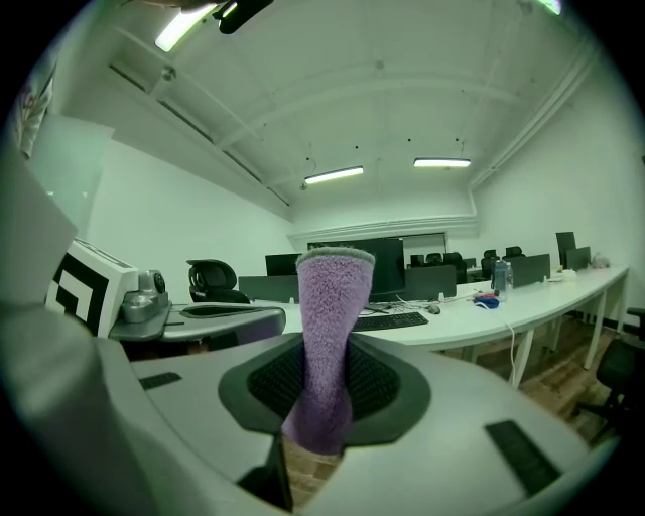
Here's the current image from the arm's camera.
[request] Depth-wise, the spot at 404,128 or the purple towelling cloth seen at 331,323: which comes first?
[reply] purple towelling cloth seen at 331,323
[request] dist the spot at 404,128 to the purple towelling cloth seen at 331,323 in metres? Digits only.
[reply] 3.52
[request] Any idea how far the spot at 331,216 is from the spot at 300,200 in metres? Digits only.
[reply] 1.19
[request] How far is the spot at 464,230 to the spot at 274,239 in metres? Digits only.
[reply] 4.98
